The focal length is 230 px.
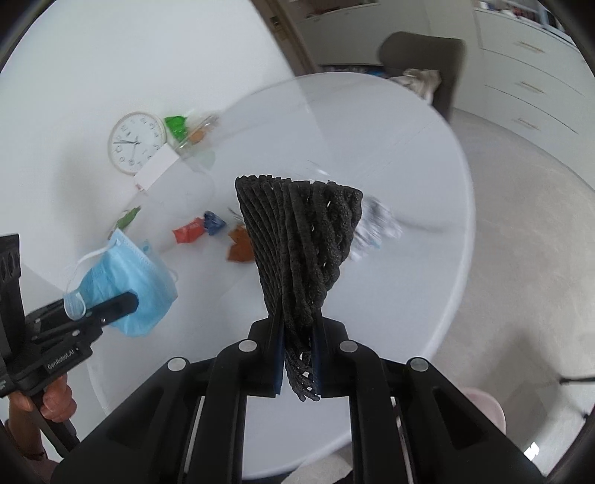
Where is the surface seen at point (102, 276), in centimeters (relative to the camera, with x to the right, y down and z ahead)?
(-14.9, 2.4, 12.8)

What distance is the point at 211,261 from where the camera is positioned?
360 millimetres

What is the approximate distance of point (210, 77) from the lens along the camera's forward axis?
713mm

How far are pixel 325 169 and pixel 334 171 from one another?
1.7 centimetres

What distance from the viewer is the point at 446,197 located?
0.799 feet

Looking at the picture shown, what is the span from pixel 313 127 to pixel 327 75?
388 mm

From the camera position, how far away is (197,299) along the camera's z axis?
330mm

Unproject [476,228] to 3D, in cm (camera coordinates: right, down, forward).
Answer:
(87.9, -8.1, 87.5)

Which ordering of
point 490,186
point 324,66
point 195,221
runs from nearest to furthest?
point 195,221 → point 490,186 → point 324,66

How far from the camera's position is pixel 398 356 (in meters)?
0.18

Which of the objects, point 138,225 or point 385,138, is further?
point 138,225

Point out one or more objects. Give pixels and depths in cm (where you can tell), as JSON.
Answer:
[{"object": "red wrapper", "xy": [189, 231], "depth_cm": 39.8}, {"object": "blue wrapper", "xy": [214, 222], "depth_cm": 37.2}, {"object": "dark chair", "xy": [424, 60]}, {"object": "crumpled silver wrapper", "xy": [376, 227], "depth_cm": 22.9}, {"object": "white wall clock", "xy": [137, 142], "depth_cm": 67.3}, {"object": "white box", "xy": [156, 169], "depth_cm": 73.9}]

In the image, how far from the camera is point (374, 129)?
368 mm

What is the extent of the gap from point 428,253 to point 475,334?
0.81 metres

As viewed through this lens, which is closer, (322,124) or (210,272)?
(210,272)

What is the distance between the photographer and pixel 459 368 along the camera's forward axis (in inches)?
25.07

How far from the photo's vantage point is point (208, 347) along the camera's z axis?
27.7 cm

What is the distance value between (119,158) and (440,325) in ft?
3.49
